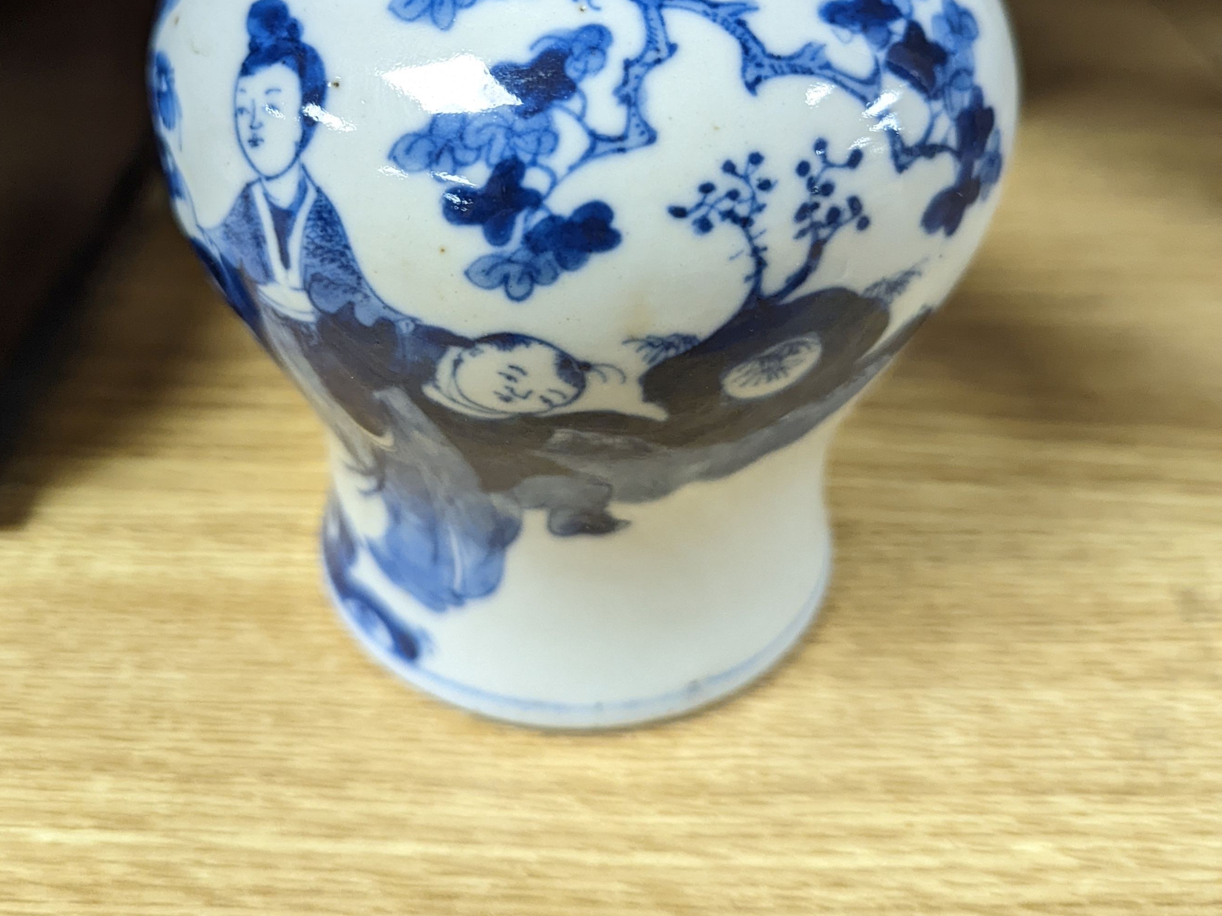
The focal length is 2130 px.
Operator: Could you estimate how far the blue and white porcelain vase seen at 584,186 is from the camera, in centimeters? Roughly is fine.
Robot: 27
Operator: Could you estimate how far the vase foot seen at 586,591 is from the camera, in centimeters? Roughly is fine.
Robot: 33
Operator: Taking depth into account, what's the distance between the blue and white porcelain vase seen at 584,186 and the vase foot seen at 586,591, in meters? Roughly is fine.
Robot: 0.08
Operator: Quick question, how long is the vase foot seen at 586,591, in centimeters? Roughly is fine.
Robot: 8
